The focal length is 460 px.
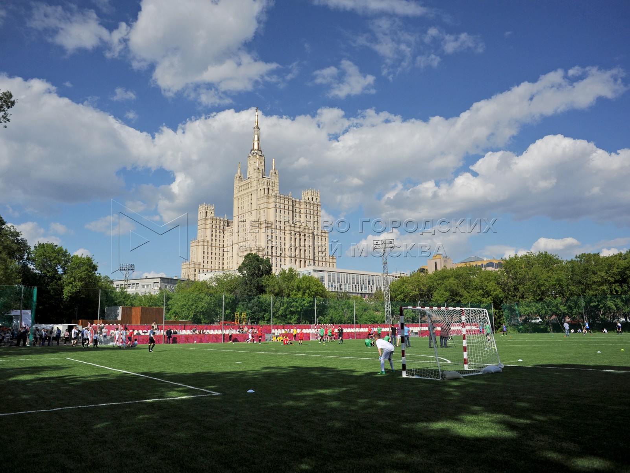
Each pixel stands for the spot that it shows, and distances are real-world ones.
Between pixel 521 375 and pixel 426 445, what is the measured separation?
9184 mm

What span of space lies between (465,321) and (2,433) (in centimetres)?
1467

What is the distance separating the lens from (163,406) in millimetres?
9646

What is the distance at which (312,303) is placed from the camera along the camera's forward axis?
56.3 metres

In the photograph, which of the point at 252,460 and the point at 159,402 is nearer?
the point at 252,460

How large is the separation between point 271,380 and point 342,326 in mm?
41407

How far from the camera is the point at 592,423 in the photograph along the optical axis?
7729mm

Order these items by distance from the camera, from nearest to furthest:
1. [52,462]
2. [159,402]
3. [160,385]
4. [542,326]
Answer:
1. [52,462]
2. [159,402]
3. [160,385]
4. [542,326]

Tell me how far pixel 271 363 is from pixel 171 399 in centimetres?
1000

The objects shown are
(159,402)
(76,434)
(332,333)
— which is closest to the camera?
(76,434)

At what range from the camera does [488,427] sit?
755cm

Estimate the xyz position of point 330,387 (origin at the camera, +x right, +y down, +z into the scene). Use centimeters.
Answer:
(41, 404, 1226)

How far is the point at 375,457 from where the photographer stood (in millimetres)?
6066

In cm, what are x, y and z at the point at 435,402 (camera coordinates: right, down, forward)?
(258, 356, 990)

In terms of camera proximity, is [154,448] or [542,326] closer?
[154,448]

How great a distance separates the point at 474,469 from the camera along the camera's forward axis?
5556mm

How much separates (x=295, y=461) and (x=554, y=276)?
75.1 meters

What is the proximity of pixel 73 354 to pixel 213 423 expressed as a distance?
2200 cm

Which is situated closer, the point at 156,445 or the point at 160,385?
the point at 156,445

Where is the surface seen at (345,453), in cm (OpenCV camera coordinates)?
(41, 296, 628)

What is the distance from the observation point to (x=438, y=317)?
16.4 metres

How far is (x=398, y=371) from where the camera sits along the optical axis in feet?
52.8

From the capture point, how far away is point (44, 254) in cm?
6814
